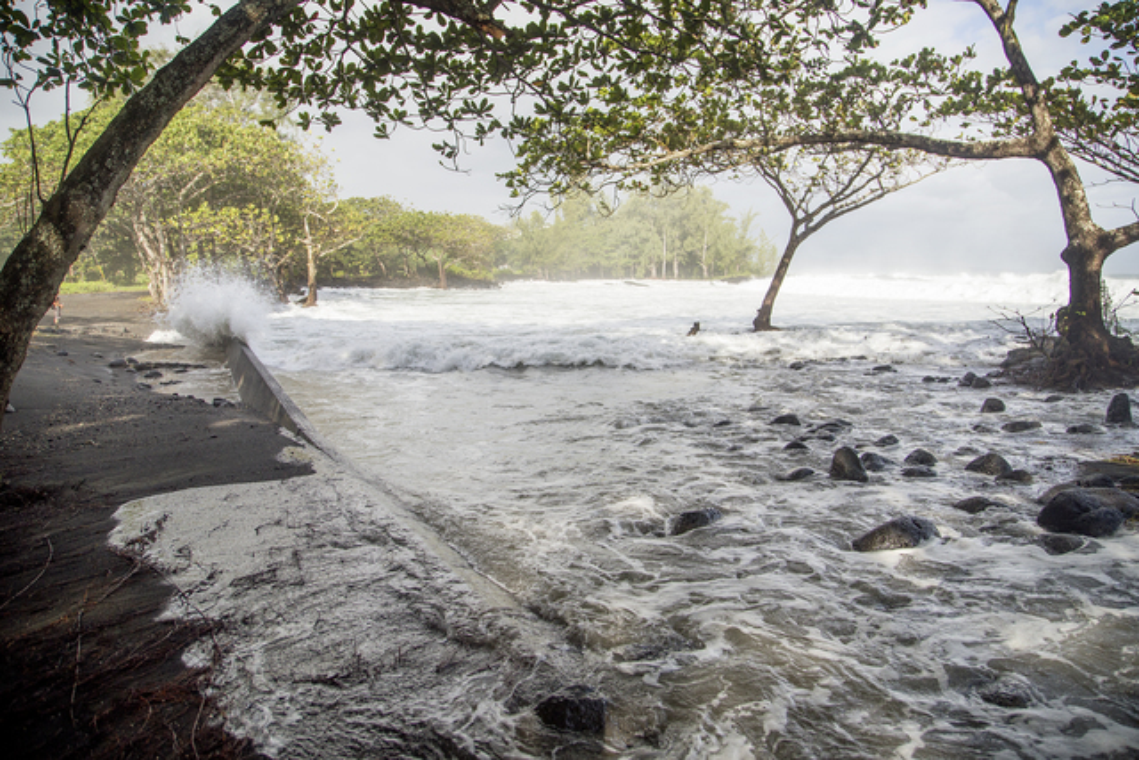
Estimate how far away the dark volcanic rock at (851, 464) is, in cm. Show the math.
Opposite edges: (829, 470), (866, 470)
Physical size ≈ 29.9 cm
Size in the image = 866 − 829 = 37 px
Focal length ≈ 550 px
Depth = focal length × physical size / size in the image = 550 × 29.9 / 37 = 444.5 cm
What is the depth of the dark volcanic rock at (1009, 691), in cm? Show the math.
Opposite edges: (978, 693), (1032, 693)
Physical size ≈ 19.5 cm
Size in the image = 1032 − 978 = 54 px
Depth = focal length × physical size / size in the image = 550 × 19.5 / 54 = 198.6 cm
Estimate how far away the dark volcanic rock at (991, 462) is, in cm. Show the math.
Opposite edges: (969, 462), (1012, 470)
Physical size ≈ 34.8 cm
Size in the image = √((1012 − 969)² + (470 − 462)²) = 44 px
Depth = focal length × physical size / size in the image = 550 × 34.8 / 44 = 435.0 cm
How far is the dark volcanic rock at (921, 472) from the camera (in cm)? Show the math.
Opposite edges: (901, 473), (937, 473)
Physical size ≈ 28.7 cm
Size in the image = 937 − 901 = 36 px
Depth = focal length × physical size / size in the image = 550 × 28.7 / 36 = 438.5 cm
